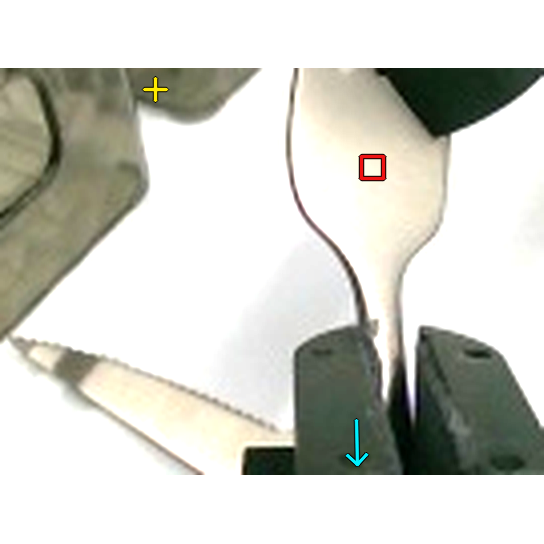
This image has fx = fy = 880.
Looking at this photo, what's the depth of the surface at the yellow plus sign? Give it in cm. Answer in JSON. {"answer_cm": 27.7}
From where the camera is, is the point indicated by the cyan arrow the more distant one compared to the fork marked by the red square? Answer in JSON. {"answer": false}
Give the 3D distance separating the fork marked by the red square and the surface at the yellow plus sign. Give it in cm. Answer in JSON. {"answer_cm": 18.9}
